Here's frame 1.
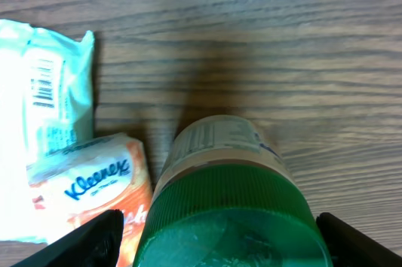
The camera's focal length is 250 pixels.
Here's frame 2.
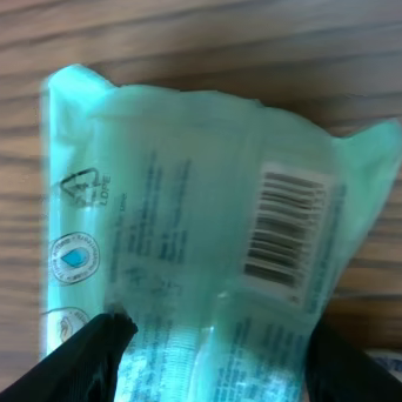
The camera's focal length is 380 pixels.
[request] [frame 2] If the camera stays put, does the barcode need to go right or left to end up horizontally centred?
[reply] Left.
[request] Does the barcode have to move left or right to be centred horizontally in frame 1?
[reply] Right.
